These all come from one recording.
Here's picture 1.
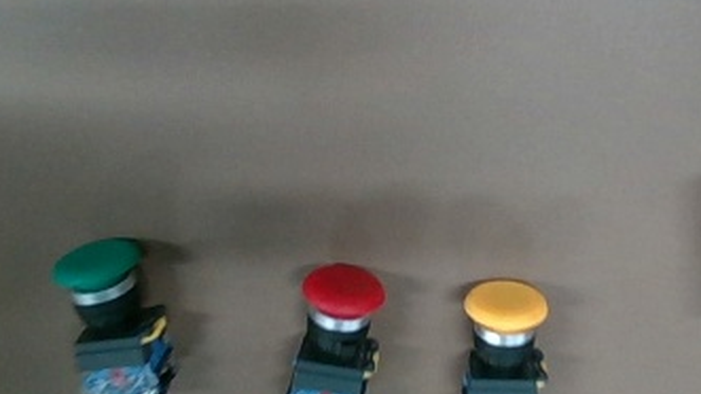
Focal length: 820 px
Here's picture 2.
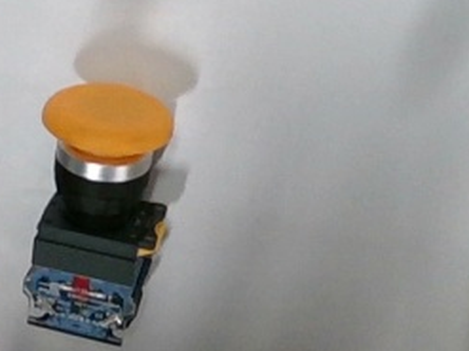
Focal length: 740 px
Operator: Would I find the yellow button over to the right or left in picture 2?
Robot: left
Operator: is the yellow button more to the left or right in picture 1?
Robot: right
